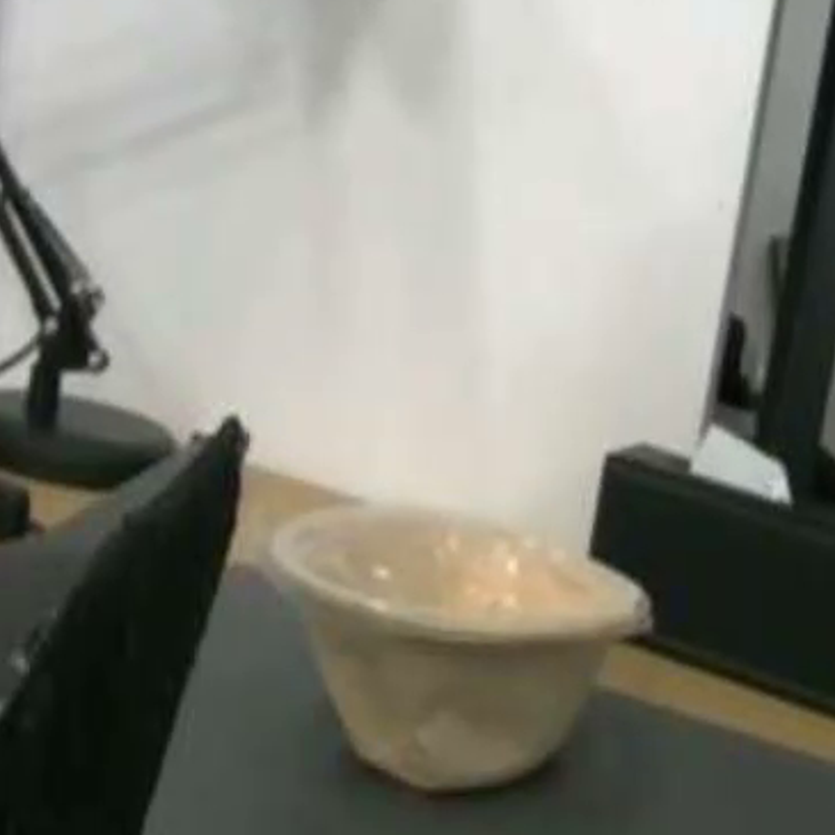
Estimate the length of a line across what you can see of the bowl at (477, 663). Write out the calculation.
Physical span: about 13.4 cm
Edge pixels: (291, 591), (584, 705)
Apparent span = sqrt((584 - 291)^2 + (705 - 591)^2) = 314 px
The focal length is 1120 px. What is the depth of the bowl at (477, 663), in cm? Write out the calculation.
Depth = focal length * physical span / apparent span = 1120 * 13.4 / 314 = 47.8 cm
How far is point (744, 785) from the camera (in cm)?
58.8
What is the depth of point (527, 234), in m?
0.946
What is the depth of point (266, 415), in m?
0.995
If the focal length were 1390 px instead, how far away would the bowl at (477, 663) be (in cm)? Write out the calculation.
Depth = focal length * physical span / apparent span = 1390 * 13.4 / 314 = 59.3 cm
